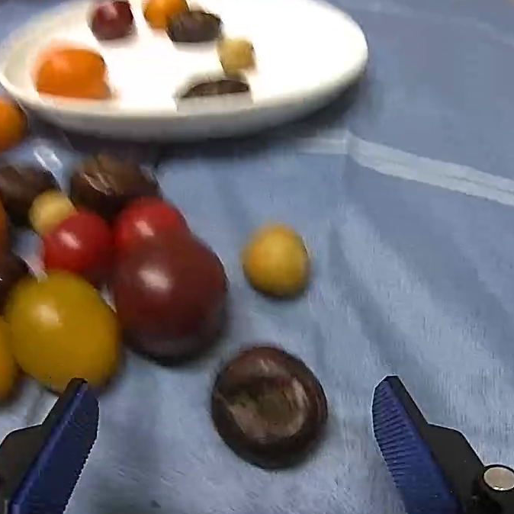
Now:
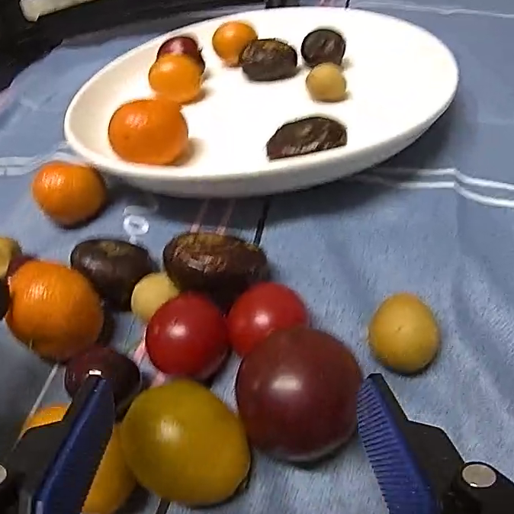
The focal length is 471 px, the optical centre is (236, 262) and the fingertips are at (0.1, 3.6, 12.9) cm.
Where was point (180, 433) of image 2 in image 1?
[56, 316]
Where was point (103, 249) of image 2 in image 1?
[14, 172]
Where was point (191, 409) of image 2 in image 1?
[68, 297]
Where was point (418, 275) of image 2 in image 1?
[299, 220]
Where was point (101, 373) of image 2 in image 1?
out of view
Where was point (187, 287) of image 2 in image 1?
[84, 205]
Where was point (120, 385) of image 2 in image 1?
[9, 279]
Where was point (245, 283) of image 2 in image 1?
[136, 203]
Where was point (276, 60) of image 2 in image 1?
[203, 29]
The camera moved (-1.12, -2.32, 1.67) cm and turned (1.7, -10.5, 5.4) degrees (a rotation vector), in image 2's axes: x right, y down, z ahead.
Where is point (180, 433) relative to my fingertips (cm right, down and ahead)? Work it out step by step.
Match in image 1: (56, 316)
Lens distortion: large, but it mostly cancels out here
With the camera's turn undone = (56, 316) rotated by (-1.7, 10.5, -5.4) degrees = (155, 339)
Parallax in y = 339 - 433 = -94 px
Pixels from centre = 339 - 262 = 77 px
Depth = (focal length * move down - pixels from centre * move ahead) / parallax = (471 * (-2.32) - 77 * 1.67) / (-94) = (-1092.72 - 128.59) / (-94) = -1221.31 / (-94) = 13.0 cm
Right of the camera ~ -1.6 cm
Down from the camera ~ 5.0 cm
From the fingertips = (right, down, depth) - fingertips = (-1.6, 5.0, 13.0) - (0.1, 3.6, 12.9) = (-1.7, 1.4, 0.1) cm
Between the fingers? maybe
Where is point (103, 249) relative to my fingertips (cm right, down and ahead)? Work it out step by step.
Match in image 1: (14, 172)
Lens distortion: too large to triangulate
Depth ~ 20.1 cm
Right of the camera ~ -5.9 cm
Down from the camera ~ -0.6 cm
From the fingertips = (right, down, depth) - fingertips = (-5.9, -0.6, 20.1) - (0.1, 3.6, 12.9) = (-6.0, -4.2, 7.2) cm
Between the fingers? no
